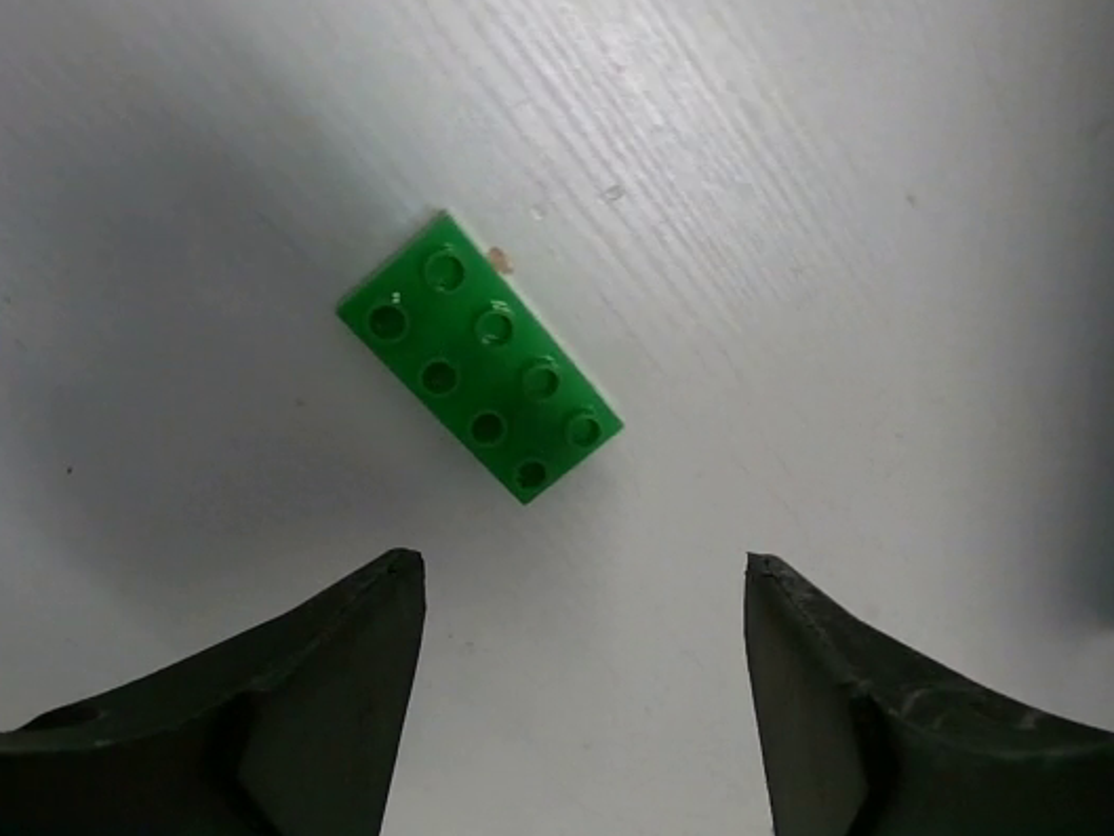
Quick check: width of the green lego?
3.1 cm
What's the real length of the green lego, longest dimension?
6.3 cm
What's the camera's distance to the green lego?
18.6 cm
